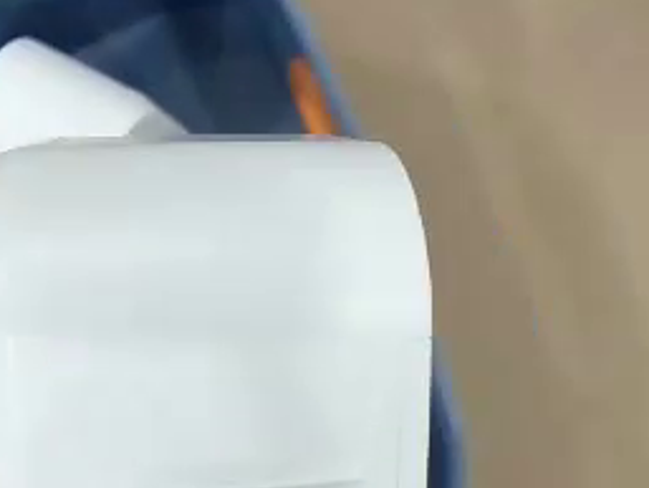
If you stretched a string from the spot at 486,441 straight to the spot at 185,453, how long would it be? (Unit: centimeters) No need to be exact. 24 centimeters.
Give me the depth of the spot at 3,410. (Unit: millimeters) 89 millimeters.
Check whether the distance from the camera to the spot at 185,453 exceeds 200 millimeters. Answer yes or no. No.
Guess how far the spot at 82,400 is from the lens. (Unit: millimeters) 90 millimeters.
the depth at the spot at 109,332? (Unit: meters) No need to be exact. 0.09 meters.
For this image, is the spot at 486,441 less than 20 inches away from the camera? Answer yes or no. Yes.
